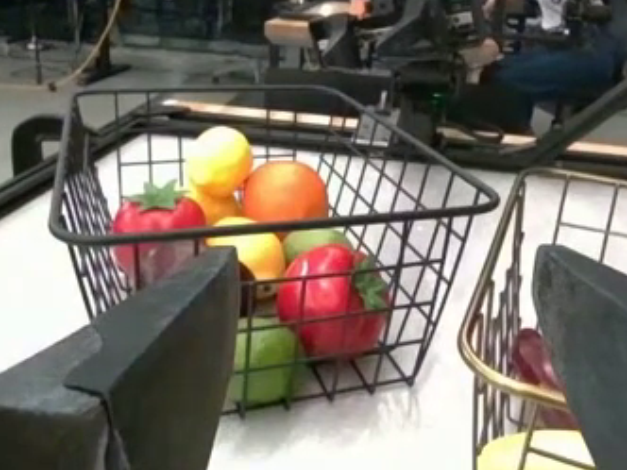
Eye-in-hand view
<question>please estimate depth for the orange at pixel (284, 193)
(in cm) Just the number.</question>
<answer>45.1</answer>
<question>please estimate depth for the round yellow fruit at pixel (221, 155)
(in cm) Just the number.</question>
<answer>46.7</answer>
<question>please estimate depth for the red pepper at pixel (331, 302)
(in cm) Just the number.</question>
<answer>34.3</answer>
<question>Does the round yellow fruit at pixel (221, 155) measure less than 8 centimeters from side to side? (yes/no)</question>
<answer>yes</answer>
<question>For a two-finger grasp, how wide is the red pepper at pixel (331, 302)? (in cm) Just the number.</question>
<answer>5.7</answer>
